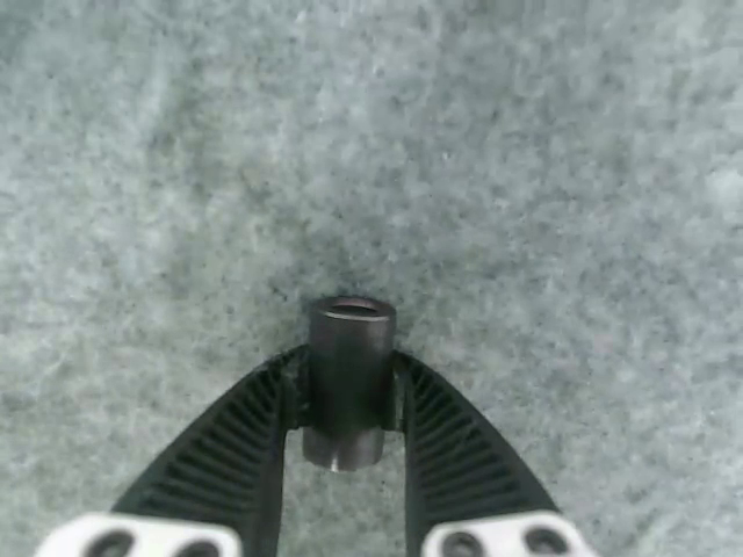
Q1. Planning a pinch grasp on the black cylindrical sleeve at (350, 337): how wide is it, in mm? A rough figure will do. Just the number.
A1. 18

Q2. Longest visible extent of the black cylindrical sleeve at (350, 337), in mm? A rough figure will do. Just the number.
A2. 37

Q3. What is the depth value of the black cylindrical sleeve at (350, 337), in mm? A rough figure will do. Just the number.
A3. 106

